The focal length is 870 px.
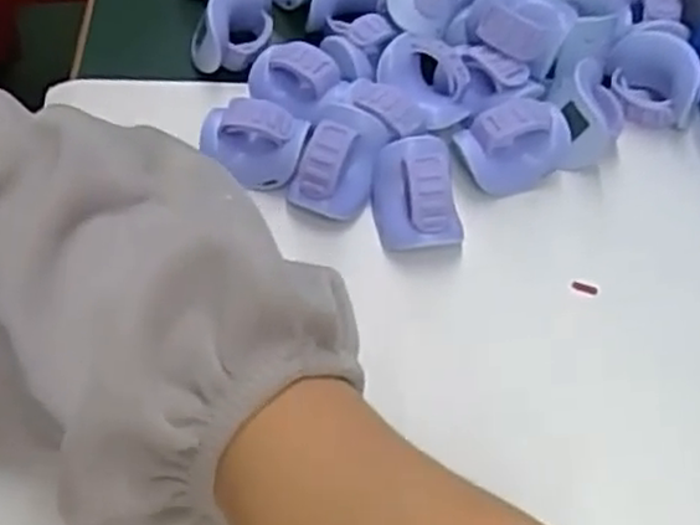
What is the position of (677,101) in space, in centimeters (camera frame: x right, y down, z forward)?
(12.8, -6.4, 36.8)

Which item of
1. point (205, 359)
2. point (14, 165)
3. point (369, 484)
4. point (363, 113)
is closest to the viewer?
point (369, 484)

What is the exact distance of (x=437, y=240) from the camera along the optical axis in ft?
1.05

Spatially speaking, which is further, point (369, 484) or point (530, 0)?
point (530, 0)

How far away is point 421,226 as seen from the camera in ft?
1.04

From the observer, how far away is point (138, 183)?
0.844 feet

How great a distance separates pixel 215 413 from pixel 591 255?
18.3cm

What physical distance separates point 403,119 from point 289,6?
10.2 cm

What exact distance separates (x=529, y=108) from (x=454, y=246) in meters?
0.06

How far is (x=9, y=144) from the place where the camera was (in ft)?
0.83

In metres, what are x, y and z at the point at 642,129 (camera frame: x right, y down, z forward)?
(0.118, -0.054, 0.379)

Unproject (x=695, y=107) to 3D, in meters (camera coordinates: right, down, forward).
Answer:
(0.136, -0.061, 0.371)

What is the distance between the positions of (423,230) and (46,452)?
0.496ft

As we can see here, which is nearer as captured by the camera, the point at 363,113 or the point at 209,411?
the point at 209,411

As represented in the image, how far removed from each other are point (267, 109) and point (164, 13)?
52.0cm

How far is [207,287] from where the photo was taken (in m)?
0.21

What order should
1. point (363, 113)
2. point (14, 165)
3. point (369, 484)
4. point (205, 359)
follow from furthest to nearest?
point (363, 113)
point (14, 165)
point (205, 359)
point (369, 484)

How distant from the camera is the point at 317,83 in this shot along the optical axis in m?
0.35

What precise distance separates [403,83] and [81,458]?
204 mm

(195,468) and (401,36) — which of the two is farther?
(401,36)

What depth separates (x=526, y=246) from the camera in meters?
0.34

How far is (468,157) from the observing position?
1.143ft

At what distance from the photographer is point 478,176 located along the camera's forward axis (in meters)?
0.35
